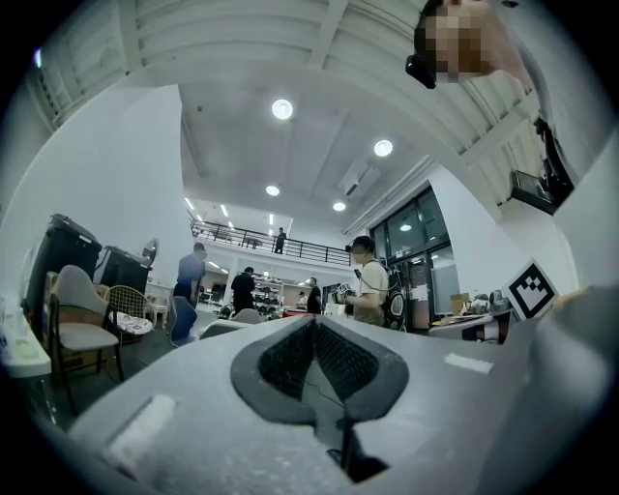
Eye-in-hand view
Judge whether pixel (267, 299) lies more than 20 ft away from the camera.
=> nope
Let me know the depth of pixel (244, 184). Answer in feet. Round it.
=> 20
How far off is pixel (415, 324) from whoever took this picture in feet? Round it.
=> 11
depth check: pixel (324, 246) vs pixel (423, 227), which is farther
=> pixel (324, 246)
